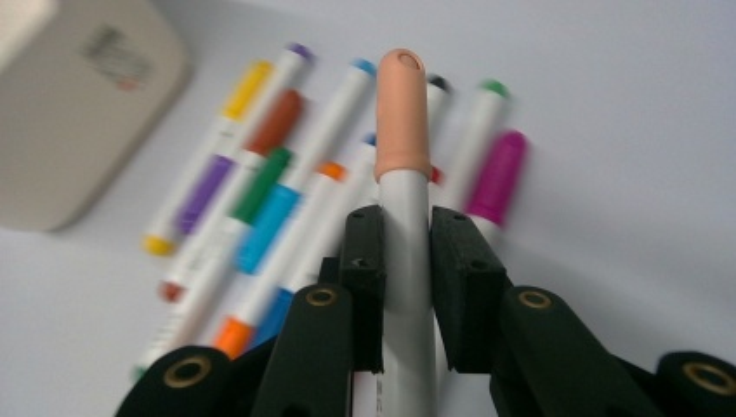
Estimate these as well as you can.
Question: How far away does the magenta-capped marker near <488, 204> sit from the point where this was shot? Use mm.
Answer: 164 millimetres

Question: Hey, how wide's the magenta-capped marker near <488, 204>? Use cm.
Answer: 1.6 centimetres

